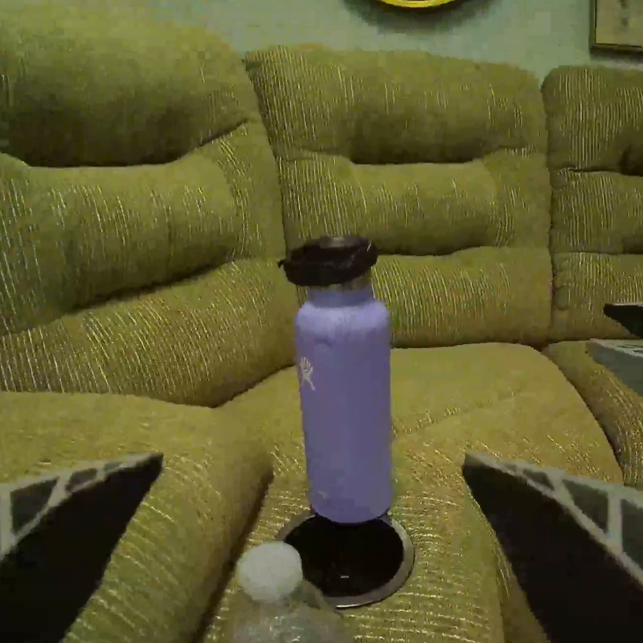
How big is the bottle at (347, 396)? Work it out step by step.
Actual span ≈ 23.1 cm
Edges: (328, 237), (362, 522)
Span in the image = √((362 - 328)² + (522 - 237)²) = 287 px
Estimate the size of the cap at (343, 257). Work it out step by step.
Actual span ≈ 6.7 cm
Edges: (285, 272), (376, 249)
Span in the image = √((376 - 285)² + (272 - 249)²) = 94 px
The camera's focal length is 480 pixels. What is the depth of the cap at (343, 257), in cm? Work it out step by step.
Distance = focal length · actual span / span in the image = 480 · 6.7 / 94 = 34.2 cm
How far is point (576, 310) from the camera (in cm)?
109.7
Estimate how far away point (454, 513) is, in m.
0.402
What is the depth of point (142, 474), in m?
0.103
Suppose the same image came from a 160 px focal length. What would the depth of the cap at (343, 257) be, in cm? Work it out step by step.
Distance = focal length · actual span / span in the image = 160 · 6.7 / 94 = 11.4 cm
